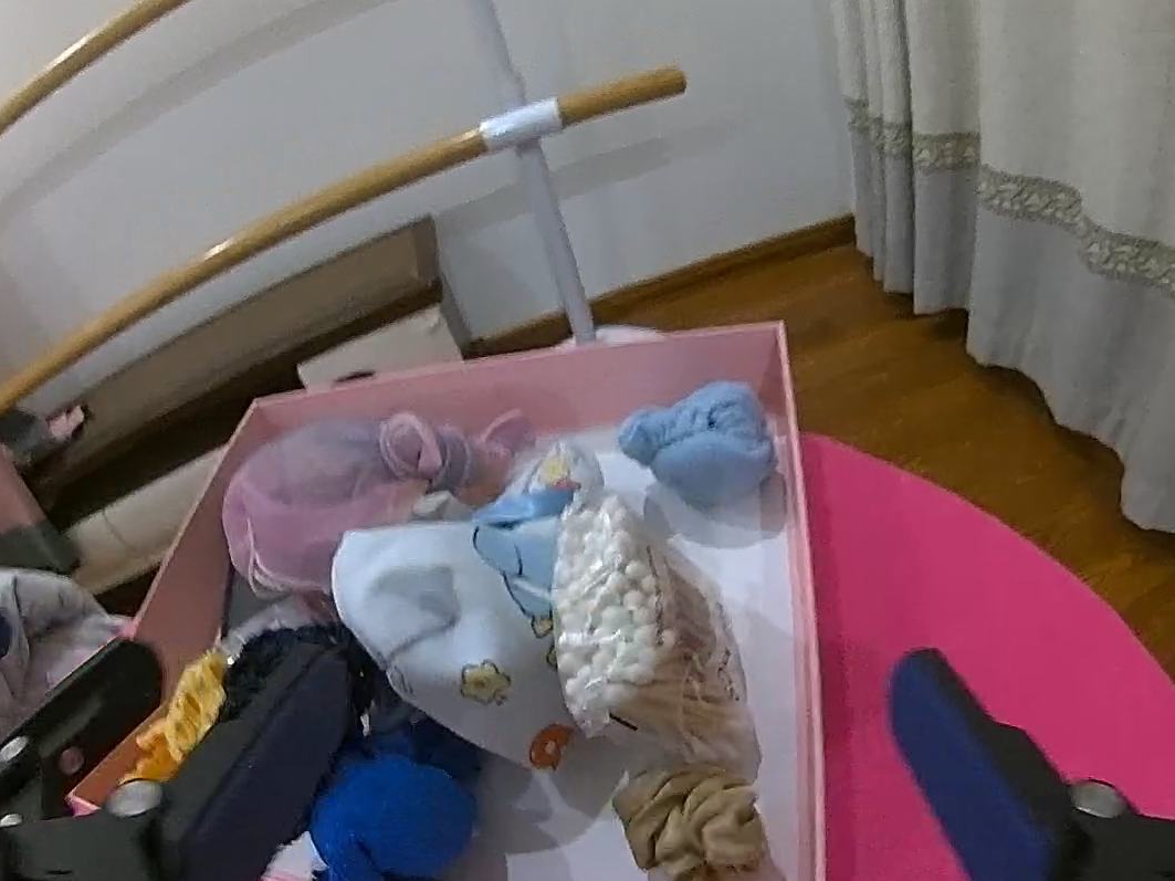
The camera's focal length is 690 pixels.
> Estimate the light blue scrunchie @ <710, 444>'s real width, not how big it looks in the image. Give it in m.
0.051 m
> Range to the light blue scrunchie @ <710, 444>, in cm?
That's 26.5 cm.
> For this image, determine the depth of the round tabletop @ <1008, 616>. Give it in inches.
Approximately 8.7 in.
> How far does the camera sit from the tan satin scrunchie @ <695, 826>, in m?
The camera is 0.172 m from the tan satin scrunchie @ <695, 826>.
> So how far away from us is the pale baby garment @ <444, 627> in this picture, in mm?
Depth: 192 mm.
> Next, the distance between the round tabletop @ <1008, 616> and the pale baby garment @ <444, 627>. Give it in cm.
Roughly 19.8 cm in a straight line.
